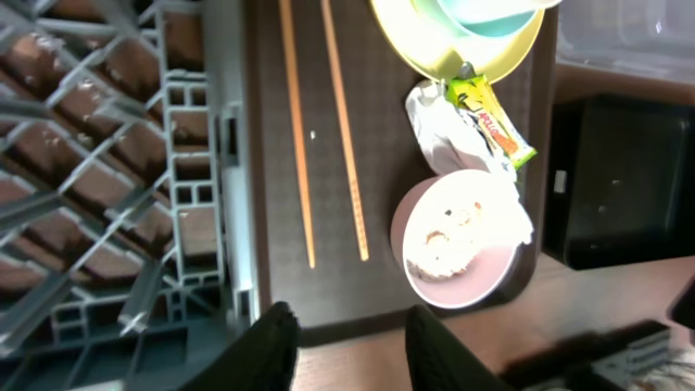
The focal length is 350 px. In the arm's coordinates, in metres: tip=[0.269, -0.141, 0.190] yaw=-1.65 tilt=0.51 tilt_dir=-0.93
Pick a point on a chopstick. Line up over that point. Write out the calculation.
Chopstick: pixel (300, 173)
Going straight down, the gripper lands at: (250, 208)
Gap right in the picture ≈ 0.040 m
Gap up in the picture ≈ 0.027 m
Picture right, in the arm's axes = (cos(yaw), sin(yaw)) = (cos(-1.65), sin(-1.65)) = (-0.079, -0.997)
Picture up, in the arm's axes = (-sin(yaw), cos(yaw)) = (0.997, -0.079)
Move = gap right · picture right + gap up · picture up = 0.040 · (-0.079, -0.997) + 0.027 · (0.997, -0.079) = (0.024, -0.042) m
Goal = tip + move = (0.269, -0.141) + (0.024, -0.042) = (0.293, -0.183) m
Length of the move = √(0.024² + (-0.042)²) = 0.048 m
Lined up already (within 0.02 m)? 0.048 ≥ 0.02, so no
